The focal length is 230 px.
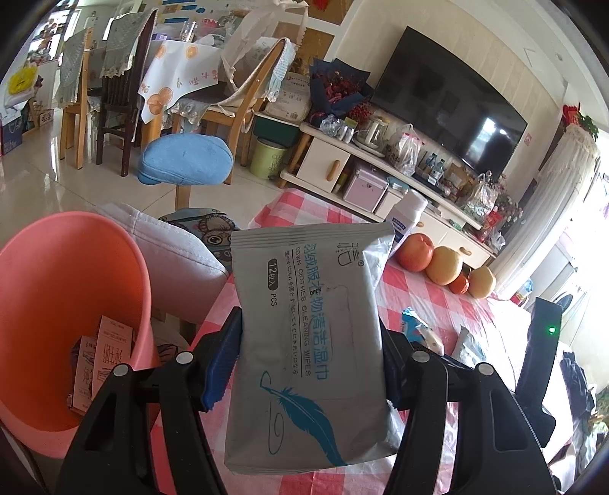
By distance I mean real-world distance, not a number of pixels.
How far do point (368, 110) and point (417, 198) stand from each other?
52.62 inches

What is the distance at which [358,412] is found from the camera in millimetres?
72

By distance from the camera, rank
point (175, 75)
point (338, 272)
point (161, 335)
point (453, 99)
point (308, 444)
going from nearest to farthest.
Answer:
1. point (308, 444)
2. point (338, 272)
3. point (161, 335)
4. point (175, 75)
5. point (453, 99)

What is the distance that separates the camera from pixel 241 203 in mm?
1237

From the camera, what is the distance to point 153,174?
1.453 ft

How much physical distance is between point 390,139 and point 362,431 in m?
1.563

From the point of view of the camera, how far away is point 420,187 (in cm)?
134.3

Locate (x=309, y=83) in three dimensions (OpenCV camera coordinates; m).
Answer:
(0.020, -1.089, 1.229)

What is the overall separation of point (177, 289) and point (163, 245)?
5.6 cm

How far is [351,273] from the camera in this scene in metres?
0.105

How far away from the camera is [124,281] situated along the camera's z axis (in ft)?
0.602

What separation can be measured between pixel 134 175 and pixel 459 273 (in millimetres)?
1535

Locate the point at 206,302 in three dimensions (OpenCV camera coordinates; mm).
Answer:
(-118, 60, 257)

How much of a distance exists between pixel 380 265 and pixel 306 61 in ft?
5.567

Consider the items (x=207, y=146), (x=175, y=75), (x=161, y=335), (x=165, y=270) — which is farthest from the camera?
(x=175, y=75)

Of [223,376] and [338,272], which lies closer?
[223,376]

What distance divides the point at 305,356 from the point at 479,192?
5.817 ft

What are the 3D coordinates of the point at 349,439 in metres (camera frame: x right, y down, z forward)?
(0.016, 0.069, 0.065)

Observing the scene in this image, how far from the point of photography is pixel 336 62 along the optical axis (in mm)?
1173

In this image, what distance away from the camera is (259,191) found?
139.4 cm

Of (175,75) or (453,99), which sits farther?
(453,99)

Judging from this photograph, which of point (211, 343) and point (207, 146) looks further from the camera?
point (207, 146)

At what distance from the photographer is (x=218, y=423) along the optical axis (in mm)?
138
